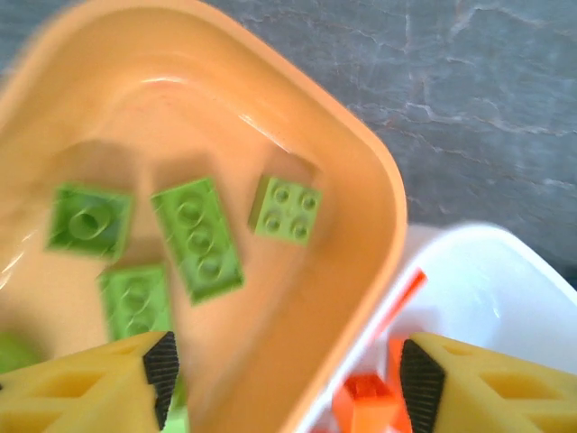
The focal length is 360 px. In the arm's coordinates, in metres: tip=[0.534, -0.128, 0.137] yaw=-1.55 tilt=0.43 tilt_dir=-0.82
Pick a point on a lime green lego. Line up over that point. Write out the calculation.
Lime green lego: at (189, 211)
Where the gripper would land: (226, 251)
Offset right in the image ≈ -0.019 m
Offset up in the image ≈ 0.022 m
Image right, in the arm's axes = (cos(yaw), sin(yaw)) = (cos(-1.55), sin(-1.55)) = (0.021, -1.000)
Image up, in the arm's axes = (-sin(yaw), cos(yaw)) = (1.000, 0.021)
Move = offset right × image right + offset up × image up = -0.019 × (0.021, -1.000) + 0.022 × (1.000, 0.021) = (0.022, 0.019) m
Target = tip + move = (0.534, -0.128) + (0.022, 0.019) = (0.556, -0.109) m
Length of the move = √(0.022² + 0.019²) = 0.029 m
Lined up to begin with (within 0.02 m)? 0.029 ≥ 0.02, so no
